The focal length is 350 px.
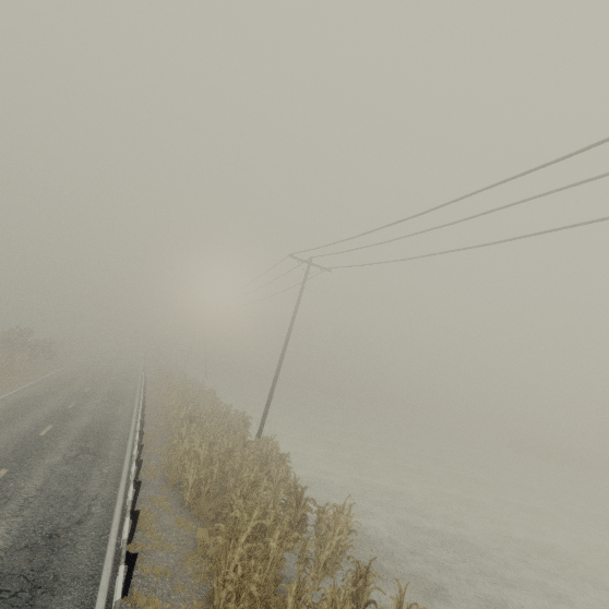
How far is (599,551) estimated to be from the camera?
17.9 m

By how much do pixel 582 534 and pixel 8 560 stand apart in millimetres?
27314

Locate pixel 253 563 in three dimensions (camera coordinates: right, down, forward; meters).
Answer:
(-1.15, 5.90, 7.80)

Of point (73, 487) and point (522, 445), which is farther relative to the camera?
point (522, 445)

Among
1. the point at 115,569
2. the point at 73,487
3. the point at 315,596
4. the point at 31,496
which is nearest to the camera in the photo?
the point at 115,569

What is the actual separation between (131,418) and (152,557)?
14280 mm

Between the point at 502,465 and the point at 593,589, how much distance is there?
26.7 meters

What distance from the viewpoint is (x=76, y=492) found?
36.3ft

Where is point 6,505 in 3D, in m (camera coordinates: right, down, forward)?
(-8.19, 5.57, 9.45)

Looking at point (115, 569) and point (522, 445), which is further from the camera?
point (522, 445)

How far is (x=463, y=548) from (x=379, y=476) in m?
8.97

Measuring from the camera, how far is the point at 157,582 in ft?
26.8

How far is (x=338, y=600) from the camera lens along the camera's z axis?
24.6ft

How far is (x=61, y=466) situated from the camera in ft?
41.4

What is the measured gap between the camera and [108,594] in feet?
24.0

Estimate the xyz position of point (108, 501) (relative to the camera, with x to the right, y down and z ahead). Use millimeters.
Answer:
(-6268, 6358, 11041)

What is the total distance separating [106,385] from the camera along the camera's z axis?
1184 inches

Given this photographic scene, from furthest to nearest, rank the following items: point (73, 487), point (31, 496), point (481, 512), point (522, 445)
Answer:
1. point (522, 445)
2. point (481, 512)
3. point (73, 487)
4. point (31, 496)

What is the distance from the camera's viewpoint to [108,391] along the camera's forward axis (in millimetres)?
27967

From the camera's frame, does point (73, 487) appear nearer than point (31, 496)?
No
